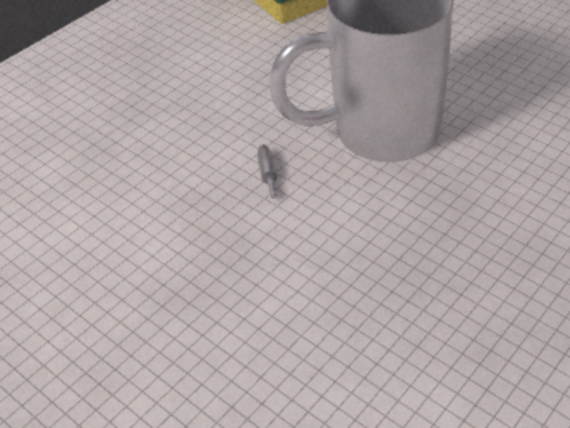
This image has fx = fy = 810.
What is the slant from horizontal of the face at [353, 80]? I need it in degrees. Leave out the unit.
89
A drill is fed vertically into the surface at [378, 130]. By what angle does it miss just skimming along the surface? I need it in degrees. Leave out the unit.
3
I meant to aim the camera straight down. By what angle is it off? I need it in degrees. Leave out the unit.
43
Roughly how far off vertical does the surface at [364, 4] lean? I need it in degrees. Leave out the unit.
0
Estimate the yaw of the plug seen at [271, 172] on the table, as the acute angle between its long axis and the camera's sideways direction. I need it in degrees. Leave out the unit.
80
